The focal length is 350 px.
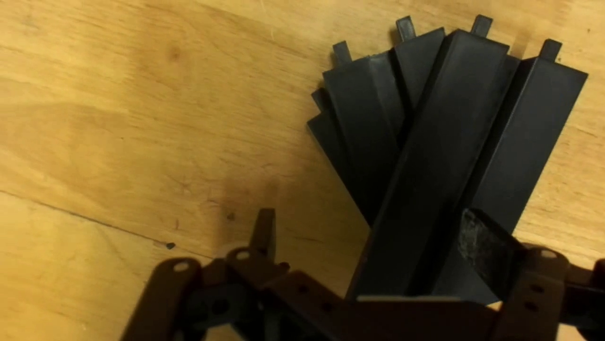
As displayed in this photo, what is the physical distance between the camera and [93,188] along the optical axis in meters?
0.230

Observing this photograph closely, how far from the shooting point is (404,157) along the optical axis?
0.171m

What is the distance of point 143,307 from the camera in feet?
0.295

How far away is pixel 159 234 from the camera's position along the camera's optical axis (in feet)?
0.765

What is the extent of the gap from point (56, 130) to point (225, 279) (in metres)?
0.186

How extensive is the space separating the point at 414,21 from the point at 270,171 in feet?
0.401

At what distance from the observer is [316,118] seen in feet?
0.649

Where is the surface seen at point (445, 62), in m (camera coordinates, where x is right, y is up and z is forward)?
(0.065, 0.051, 0.161)

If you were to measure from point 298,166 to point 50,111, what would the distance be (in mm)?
162

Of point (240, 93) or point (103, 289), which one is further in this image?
point (103, 289)

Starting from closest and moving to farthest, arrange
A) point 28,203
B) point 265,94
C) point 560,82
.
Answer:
1. point 560,82
2. point 265,94
3. point 28,203

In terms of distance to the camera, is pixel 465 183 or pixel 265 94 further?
pixel 265 94

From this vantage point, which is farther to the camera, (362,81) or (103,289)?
(103,289)

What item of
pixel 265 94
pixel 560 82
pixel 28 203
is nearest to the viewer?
pixel 560 82

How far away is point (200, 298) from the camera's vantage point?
0.106m

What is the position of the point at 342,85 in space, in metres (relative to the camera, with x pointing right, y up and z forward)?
(0.021, 0.046, 0.184)

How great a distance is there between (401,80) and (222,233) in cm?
14.6

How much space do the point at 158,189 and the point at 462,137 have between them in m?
0.184

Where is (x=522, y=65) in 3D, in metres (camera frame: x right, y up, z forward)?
(0.104, 0.052, 0.166)

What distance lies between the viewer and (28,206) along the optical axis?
0.235 m

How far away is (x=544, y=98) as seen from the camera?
0.162 meters

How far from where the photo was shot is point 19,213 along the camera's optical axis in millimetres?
237

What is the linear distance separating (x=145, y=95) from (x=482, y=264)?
0.205 meters
